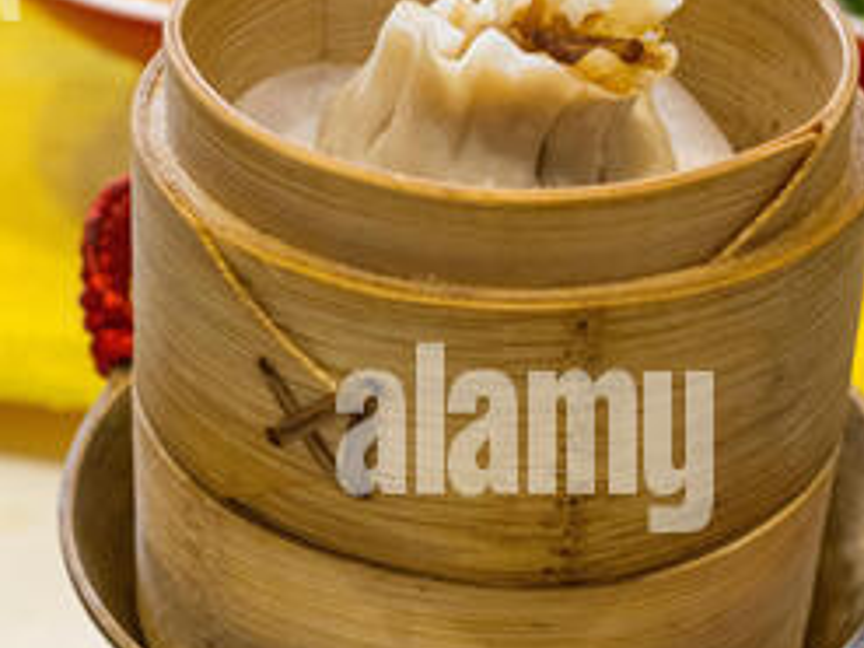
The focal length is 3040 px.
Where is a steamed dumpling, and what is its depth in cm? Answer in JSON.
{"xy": [519, 78], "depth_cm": 47.9}
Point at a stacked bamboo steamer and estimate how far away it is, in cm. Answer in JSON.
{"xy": [505, 302], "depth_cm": 45.1}
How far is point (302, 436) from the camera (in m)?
0.47
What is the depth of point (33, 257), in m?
0.77
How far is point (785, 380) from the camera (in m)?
0.48
